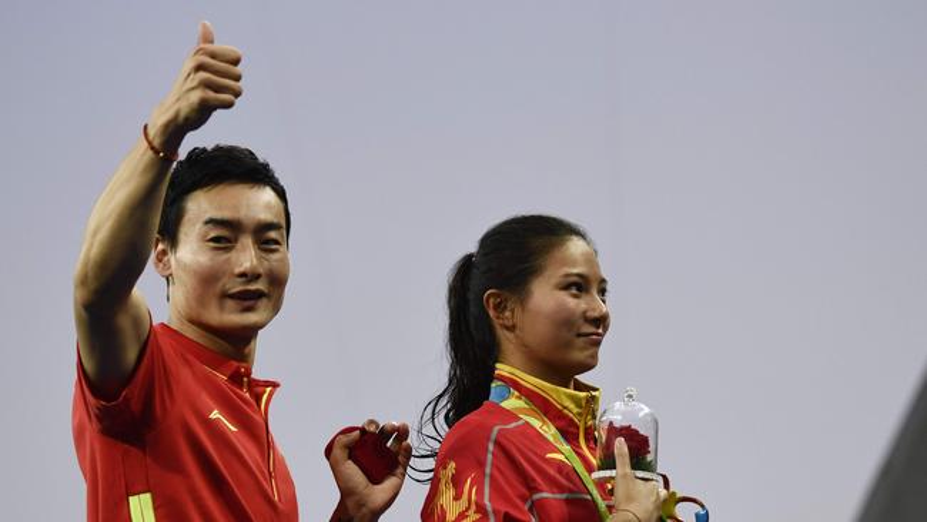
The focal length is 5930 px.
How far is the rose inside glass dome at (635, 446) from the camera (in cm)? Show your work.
Endpoints: (599, 447), (657, 447)
True span: about 6.4 cm
Apparent span = 657 - 599 = 58 px
Depth = focal length * true span / apparent span = 5930 * 6.4 / 58 = 654.3 cm
